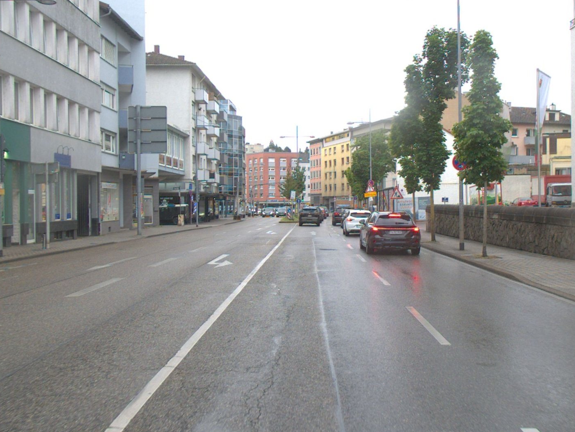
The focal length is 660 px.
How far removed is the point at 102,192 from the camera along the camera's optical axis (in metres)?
40.6

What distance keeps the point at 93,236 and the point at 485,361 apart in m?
36.0

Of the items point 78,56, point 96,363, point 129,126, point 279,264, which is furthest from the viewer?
point 129,126

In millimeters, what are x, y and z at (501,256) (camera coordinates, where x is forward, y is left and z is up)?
(20385, -6680, -1212)

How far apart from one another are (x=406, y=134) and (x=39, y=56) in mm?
17246

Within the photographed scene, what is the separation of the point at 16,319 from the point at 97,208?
31479mm

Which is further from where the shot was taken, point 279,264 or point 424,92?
point 424,92

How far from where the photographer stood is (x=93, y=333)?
8265mm

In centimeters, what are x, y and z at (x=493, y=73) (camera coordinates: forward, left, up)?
(1971, -625, 411)

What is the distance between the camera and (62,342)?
773 centimetres

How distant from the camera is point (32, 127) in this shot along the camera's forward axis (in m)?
31.0

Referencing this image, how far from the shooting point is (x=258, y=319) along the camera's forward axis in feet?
31.3

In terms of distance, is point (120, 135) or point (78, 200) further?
point (120, 135)

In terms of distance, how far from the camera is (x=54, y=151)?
32761 millimetres

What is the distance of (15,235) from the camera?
98.3ft

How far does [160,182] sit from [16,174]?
2889 cm

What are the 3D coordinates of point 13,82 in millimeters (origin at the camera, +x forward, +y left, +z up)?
(28558, 11608, 5383)

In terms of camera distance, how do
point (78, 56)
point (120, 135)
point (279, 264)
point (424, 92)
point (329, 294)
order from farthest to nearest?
1. point (120, 135)
2. point (78, 56)
3. point (424, 92)
4. point (279, 264)
5. point (329, 294)

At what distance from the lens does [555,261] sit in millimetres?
17775

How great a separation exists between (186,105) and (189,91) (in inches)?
60.1

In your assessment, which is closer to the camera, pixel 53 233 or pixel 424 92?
pixel 424 92

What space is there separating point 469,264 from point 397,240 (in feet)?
10.9

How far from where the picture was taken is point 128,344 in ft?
24.9
